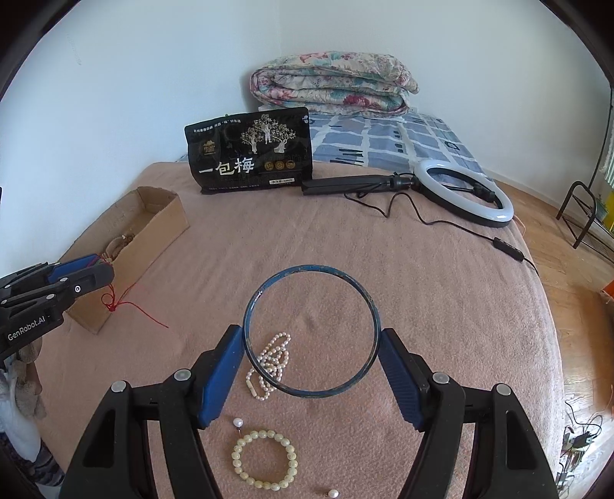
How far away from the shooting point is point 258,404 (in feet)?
0.620

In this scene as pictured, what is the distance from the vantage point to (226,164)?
39.7 cm

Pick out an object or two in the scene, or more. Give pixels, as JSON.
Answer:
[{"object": "white pearl string", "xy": [268, 356]}, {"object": "pale yellow bead bracelet", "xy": [265, 458]}, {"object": "thin dark-blue metal bangle", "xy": [311, 267]}]

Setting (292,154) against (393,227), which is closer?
(393,227)

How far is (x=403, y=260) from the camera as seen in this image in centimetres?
30.1

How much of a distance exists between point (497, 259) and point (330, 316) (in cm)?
29.6

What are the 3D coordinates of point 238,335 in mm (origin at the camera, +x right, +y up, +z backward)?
(-32, -32, -103)

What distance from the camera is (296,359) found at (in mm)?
220

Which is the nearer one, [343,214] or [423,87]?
[343,214]

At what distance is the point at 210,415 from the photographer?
0.060 m

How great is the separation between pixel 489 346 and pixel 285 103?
1.147 metres

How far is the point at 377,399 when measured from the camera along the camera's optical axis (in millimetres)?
188

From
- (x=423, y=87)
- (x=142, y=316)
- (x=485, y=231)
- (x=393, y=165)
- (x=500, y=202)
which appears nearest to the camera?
(x=142, y=316)

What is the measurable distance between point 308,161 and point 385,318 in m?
0.300

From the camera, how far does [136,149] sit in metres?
0.497

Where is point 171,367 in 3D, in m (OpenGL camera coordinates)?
(-0.150, -0.110, -0.210)

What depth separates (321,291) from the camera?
273 mm

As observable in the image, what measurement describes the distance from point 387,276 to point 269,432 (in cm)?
22.1
